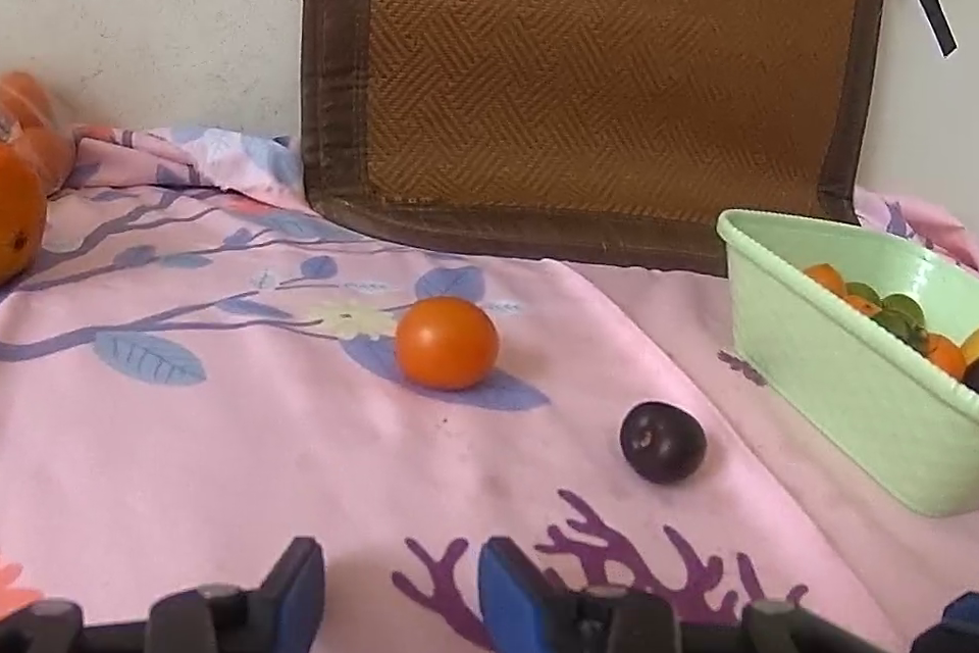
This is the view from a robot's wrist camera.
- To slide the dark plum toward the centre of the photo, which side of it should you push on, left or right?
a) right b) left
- a) right
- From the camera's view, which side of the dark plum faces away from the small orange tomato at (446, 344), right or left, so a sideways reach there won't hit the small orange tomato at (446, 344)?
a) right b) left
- a) right
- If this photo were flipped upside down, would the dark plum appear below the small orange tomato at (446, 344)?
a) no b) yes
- a) no
